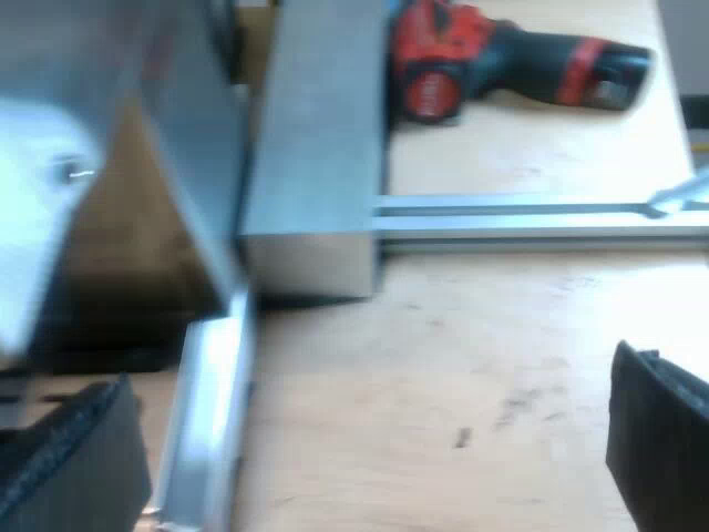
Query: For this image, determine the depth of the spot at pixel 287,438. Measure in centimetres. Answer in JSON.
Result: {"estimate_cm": 42.3}
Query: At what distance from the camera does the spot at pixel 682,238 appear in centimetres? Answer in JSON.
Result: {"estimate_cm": 46.5}
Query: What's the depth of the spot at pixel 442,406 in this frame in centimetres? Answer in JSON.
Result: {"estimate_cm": 42.7}
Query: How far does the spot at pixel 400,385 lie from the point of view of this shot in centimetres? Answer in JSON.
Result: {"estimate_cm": 43.6}
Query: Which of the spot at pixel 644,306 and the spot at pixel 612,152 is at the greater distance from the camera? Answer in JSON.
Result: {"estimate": "spot at pixel 612,152"}
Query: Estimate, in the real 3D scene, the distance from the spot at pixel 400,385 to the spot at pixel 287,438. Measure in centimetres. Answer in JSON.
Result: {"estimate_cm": 7.9}
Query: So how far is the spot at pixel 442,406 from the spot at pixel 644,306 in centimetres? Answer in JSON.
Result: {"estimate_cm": 15.2}
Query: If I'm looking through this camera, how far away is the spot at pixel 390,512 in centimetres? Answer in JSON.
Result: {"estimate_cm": 39.5}
